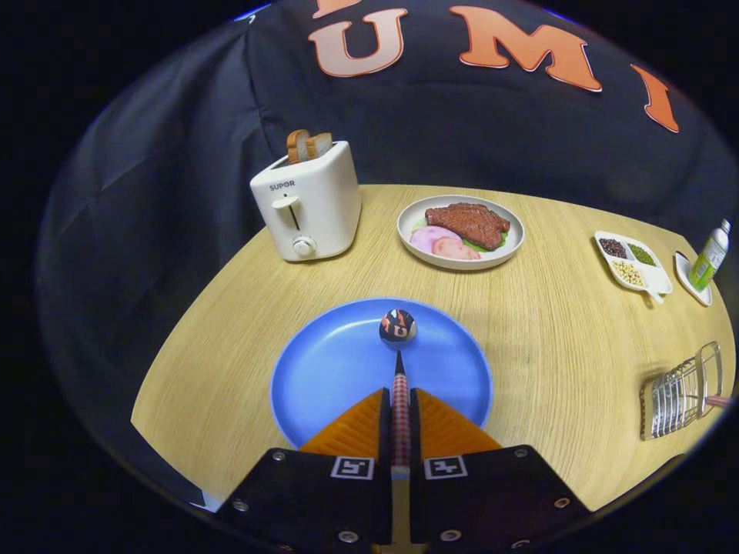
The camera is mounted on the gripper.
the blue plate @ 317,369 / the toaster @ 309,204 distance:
24 cm.
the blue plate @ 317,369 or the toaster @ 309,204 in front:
The blue plate.
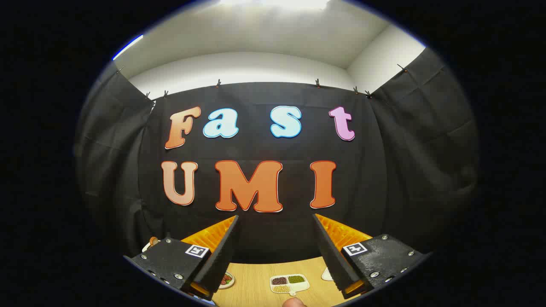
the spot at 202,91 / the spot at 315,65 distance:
189 cm.
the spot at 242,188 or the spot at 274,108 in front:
The spot at 242,188.
